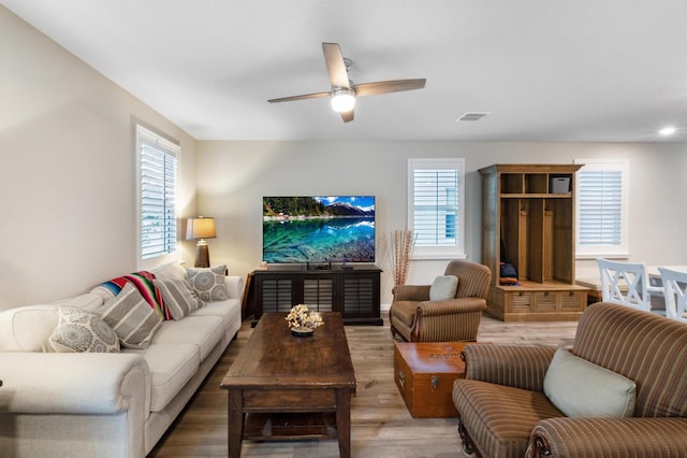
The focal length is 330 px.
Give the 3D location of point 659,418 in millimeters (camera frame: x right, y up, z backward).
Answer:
(1245, -746, -1309)

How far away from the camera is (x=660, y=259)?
16.7 ft

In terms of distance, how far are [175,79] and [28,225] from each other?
1556 millimetres

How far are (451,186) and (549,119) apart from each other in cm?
148

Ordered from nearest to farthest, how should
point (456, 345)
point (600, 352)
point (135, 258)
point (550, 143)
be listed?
1. point (600, 352)
2. point (456, 345)
3. point (135, 258)
4. point (550, 143)

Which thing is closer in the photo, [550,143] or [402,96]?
[402,96]

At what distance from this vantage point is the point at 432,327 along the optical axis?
10.5 feet

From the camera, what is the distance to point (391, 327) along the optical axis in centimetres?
388

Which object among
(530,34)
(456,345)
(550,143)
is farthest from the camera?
(550,143)

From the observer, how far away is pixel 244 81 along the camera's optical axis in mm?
2859

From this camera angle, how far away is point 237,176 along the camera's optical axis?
4879 mm

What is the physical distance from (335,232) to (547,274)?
3.26m

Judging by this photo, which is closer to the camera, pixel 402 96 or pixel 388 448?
pixel 388 448

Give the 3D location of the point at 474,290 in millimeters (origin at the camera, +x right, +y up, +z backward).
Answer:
(1363, -640, -3443)

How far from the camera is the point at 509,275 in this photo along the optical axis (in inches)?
184

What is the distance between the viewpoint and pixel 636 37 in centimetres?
220

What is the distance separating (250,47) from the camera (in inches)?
91.6

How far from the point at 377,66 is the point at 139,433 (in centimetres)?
276

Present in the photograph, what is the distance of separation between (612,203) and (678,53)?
3274 millimetres

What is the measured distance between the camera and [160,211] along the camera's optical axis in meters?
3.80

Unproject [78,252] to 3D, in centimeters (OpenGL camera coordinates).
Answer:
(-203, -18, -255)

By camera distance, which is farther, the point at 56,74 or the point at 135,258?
the point at 135,258

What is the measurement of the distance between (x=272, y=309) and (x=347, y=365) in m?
2.46
